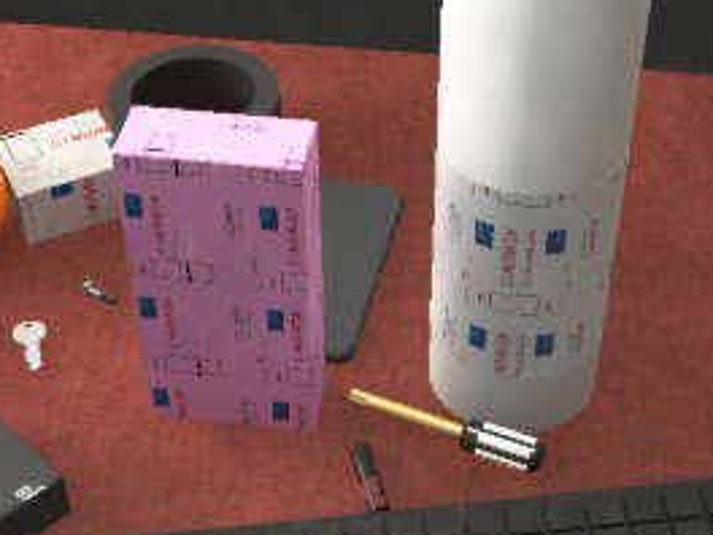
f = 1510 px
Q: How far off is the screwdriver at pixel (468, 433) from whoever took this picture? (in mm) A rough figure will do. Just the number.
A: 752
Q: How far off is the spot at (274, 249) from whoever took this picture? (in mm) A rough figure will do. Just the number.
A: 695
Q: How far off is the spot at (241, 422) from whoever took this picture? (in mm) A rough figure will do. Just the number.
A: 777
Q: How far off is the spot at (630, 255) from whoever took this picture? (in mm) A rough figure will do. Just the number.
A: 877
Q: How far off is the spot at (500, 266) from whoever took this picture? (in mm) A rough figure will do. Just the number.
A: 702
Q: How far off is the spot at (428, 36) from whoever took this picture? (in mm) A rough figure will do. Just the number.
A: 2535
